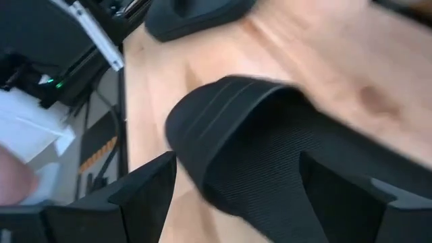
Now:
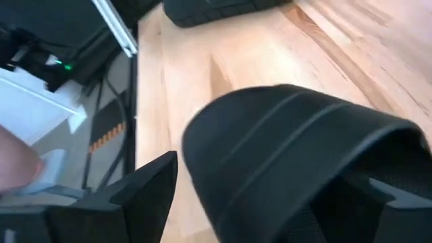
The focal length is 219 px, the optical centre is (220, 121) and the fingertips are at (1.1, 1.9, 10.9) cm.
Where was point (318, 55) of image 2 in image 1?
[264, 55]
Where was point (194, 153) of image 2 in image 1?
[172, 133]
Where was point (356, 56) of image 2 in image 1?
[290, 53]
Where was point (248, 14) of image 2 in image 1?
[212, 28]
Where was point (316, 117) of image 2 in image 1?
[240, 91]
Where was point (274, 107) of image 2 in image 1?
[219, 91]
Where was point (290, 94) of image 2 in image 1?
[229, 81]
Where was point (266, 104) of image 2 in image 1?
[216, 90]
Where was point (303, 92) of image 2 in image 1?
[237, 79]
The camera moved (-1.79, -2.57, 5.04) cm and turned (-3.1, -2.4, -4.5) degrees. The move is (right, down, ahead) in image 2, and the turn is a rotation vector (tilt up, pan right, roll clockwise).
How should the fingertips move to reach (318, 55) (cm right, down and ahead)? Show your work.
Match in image 1: (264, 55)
Lens distortion: small
With the camera's turn undone = (264, 55) rotated by (3.1, 2.4, 4.5) degrees = (280, 45)
Shift in x = 280 - 318 = -38 px
Pixels from centre = 280 - 220 = 60 px
Depth = (focal length × move right - pixels from centre × move ahead) / shift = (219 × (-1.79) - 60 × 5.04) / (-38) = (-392.01 - 302.4) / (-38) = -694.41 / (-38) = 18.3 cm
Right of the camera = (x - centre x) × depth / focal length = (318 - 220) × 18.3 / 219 = 8.2 cm
Down from the camera = (y - centre y) × depth / focal length = (55 - 121) × 18.3 / 219 = -5.5 cm
Offset = (right, down, depth) - fingertips = (8.2, -5.5, 18.3) - (1.1, 1.9, 10.9) = (7.1, -7.4, 7.4) cm
Between the fingers? no
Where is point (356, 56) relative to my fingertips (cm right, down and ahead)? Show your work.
Match in image 1: (290, 53)
Lens distortion: small
With the camera's turn undone = (290, 53) rotated by (3.1, 2.4, 4.5) degrees = (307, 45)
Shift in x = 307 - 356 = -49 px
Pixels from centre = 307 - 220 = 87 px
Depth = (focal length × move right - pixels from centre × move ahead) / shift = (219 × (-1.79) - 87 × 5.04) / (-49) = (-392.01 - 438.48) / (-49) = -830.49 / (-49) = 16.9 cm
Right of the camera ≈ 10.7 cm
Down from the camera ≈ -5.1 cm
Offset = (right, down, depth) - fingertips = (10.7, -5.1, 16.9) - (1.1, 1.9, 10.9) = (9.6, -7.0, 6.0) cm
Between the fingers? no
